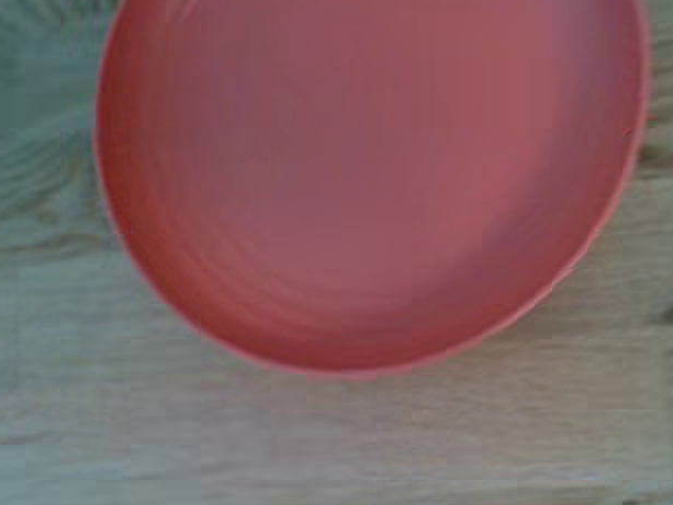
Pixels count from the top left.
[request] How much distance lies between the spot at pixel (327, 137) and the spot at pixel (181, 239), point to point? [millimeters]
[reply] They're about 76 mm apart.
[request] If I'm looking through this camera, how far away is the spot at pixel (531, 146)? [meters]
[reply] About 0.262 m.
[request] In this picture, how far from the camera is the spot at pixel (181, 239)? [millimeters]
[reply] The spot at pixel (181, 239) sits about 281 mm away.
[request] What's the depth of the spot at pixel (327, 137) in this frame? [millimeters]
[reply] Maybe 280 mm.
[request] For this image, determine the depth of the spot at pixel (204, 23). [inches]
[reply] Roughly 11.7 in.
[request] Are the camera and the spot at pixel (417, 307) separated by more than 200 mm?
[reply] yep
